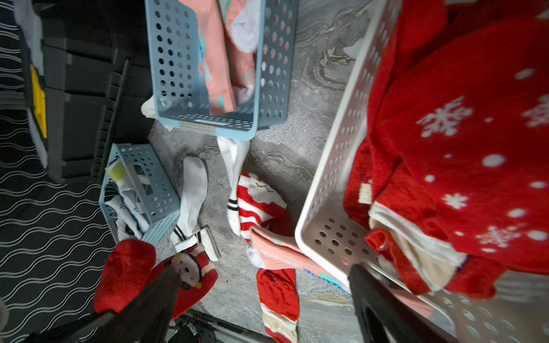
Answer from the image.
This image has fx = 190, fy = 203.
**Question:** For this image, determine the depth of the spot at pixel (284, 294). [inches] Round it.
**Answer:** I'd say 13 inches.

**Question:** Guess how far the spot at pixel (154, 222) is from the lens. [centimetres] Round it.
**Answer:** Maybe 41 centimetres.

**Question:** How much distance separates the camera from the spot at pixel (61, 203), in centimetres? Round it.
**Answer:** Its depth is about 63 centimetres.

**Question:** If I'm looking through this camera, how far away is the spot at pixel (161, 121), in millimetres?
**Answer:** 310 millimetres from the camera.

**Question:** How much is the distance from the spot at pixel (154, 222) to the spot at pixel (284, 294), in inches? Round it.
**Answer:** About 12 inches.

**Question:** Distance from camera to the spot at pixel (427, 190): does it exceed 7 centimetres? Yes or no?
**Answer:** yes

